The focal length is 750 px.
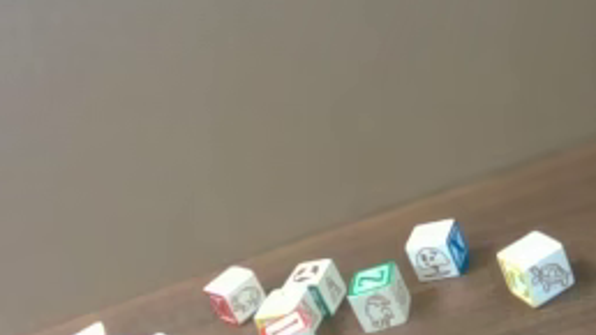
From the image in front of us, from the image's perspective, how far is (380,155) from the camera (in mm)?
633

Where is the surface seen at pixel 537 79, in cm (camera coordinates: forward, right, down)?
(58.8, 19.4, -7.1)

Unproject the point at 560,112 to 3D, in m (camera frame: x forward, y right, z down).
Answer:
(0.595, 0.217, -0.046)

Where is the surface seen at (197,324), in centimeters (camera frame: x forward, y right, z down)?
(61.0, -7.6, 12.5)

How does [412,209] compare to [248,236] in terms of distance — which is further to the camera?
[248,236]

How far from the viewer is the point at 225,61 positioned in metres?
0.621

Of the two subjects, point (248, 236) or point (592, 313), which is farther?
point (248, 236)

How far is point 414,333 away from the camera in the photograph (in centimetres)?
46.4

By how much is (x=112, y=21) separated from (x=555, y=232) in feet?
1.238

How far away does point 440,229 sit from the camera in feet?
1.658

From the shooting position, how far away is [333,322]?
1.704ft

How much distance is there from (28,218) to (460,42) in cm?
40.7

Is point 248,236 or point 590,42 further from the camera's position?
point 248,236

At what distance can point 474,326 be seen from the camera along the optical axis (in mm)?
440

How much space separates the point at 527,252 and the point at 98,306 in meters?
0.444

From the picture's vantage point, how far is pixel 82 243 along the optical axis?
0.708 m

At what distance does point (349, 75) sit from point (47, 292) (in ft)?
1.159

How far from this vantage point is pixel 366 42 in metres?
0.597

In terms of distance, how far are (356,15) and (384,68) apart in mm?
47

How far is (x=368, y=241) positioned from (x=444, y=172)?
0.090 m

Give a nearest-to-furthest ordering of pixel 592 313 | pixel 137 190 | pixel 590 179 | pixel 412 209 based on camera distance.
pixel 592 313 → pixel 590 179 → pixel 412 209 → pixel 137 190

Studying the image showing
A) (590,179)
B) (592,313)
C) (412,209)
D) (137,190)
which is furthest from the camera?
(137,190)

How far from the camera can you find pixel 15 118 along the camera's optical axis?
26.27 inches
